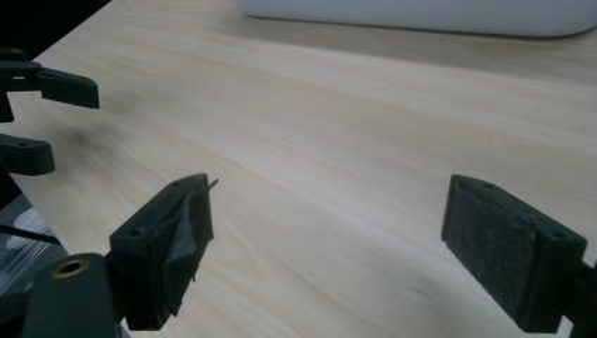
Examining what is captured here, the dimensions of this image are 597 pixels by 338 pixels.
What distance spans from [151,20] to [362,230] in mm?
375

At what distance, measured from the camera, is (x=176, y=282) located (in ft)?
0.237

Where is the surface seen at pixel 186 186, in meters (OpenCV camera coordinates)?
(-0.031, 0.005, 0.086)

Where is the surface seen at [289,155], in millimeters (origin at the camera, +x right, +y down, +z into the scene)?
(-6, -8, 196)

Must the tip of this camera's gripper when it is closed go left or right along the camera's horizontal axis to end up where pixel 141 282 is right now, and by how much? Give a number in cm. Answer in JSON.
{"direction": "left", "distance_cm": 4.2}

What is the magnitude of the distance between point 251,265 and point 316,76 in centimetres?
14.3

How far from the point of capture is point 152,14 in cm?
38.4

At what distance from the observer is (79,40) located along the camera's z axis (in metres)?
0.414

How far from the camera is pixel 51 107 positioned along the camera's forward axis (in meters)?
0.329

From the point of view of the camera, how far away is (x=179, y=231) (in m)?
0.074

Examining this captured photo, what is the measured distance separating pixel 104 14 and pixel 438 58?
46.2 centimetres

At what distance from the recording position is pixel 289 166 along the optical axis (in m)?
0.191

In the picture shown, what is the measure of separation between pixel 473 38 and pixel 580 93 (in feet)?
0.234

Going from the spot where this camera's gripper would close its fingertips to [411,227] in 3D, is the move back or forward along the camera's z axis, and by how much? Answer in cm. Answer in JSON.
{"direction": "forward", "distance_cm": 3.7}

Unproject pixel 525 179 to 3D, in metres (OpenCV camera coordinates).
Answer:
(0.109, 0.005, 0.145)

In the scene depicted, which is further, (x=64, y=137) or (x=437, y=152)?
(x=64, y=137)

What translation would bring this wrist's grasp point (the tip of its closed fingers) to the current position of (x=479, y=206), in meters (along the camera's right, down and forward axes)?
(0.039, 0.003, -0.032)

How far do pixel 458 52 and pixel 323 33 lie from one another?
108mm

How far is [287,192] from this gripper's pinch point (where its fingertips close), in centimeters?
7.1

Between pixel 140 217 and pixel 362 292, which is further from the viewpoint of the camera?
pixel 362 292

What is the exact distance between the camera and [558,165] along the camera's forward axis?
145 millimetres

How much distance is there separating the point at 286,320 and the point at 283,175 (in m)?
0.081

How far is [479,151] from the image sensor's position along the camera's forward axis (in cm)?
16.0

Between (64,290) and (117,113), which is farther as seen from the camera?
(117,113)

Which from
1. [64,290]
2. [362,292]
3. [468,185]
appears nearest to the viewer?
[64,290]

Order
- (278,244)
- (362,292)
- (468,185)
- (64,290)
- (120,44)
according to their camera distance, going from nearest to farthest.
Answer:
(64,290) < (468,185) < (362,292) < (278,244) < (120,44)

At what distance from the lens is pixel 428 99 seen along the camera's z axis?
7.38 inches
